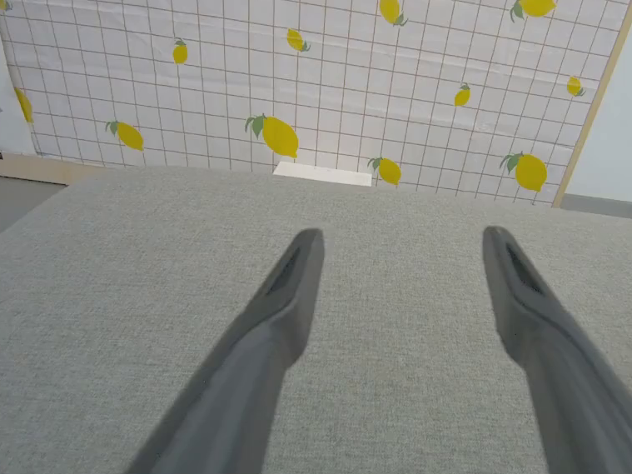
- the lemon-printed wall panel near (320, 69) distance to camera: 85.7 cm
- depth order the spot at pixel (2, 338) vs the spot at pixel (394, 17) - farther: the spot at pixel (394, 17)
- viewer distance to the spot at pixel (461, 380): 23.8 cm
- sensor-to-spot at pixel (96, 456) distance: 21.0 cm
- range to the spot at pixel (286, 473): 20.1 cm
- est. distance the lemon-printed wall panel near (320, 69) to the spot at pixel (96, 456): 79.9 cm
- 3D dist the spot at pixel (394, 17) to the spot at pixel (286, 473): 81.2 cm
